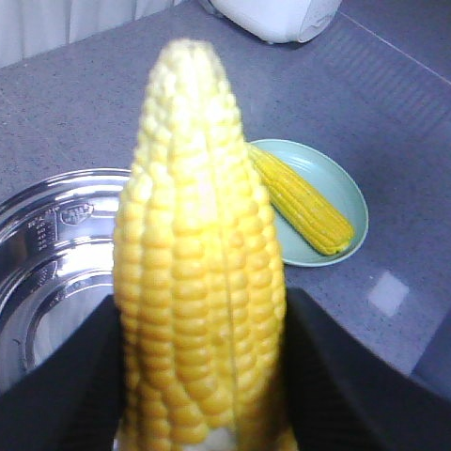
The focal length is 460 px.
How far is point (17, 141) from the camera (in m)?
0.57
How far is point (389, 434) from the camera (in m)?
0.06
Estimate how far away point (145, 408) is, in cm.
7.7
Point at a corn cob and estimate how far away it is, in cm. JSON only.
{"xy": [300, 202], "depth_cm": 55.7}
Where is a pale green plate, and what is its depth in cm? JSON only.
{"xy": [314, 166], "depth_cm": 63.7}
